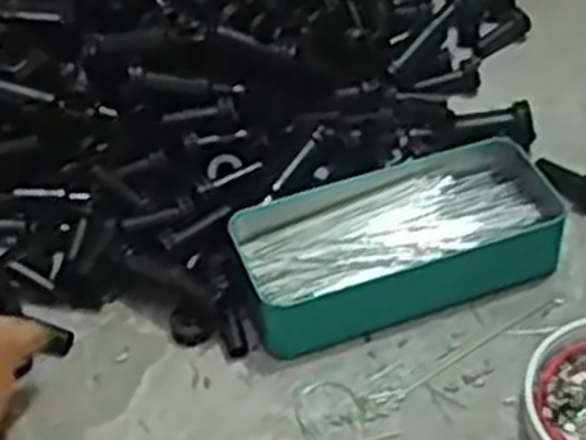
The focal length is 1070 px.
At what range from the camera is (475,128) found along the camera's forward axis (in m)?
0.580

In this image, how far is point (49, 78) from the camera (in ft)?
1.912

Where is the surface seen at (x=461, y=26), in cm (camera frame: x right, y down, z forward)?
(10.7, -12.3, 67.8)

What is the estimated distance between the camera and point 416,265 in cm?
51.1

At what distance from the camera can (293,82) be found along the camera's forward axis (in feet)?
1.932

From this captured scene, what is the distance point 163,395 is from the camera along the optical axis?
0.486 m

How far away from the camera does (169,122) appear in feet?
1.855

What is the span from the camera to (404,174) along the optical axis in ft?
1.793

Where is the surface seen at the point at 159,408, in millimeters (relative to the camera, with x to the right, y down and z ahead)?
(-60, 84, 480)

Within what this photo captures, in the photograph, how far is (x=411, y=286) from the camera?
1.676ft

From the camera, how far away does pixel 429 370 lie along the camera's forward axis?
1.605 feet
